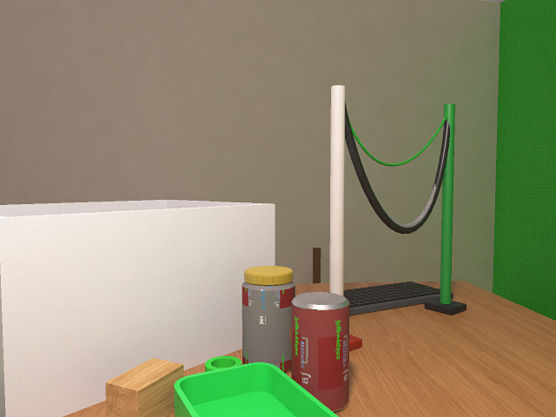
The jar at (x=268, y=315) or the block at (x=143, y=390): which one is farther away from the camera?
The jar
The can at (x=321, y=347) or point (x=238, y=334): which one is farther away from the camera?
Point (x=238, y=334)
Point (x=168, y=348) or point (x=59, y=391): which one is farther away from the camera?
Point (x=168, y=348)
Point (x=232, y=237) or point (x=135, y=311): which one is farther away from the camera?
Point (x=232, y=237)
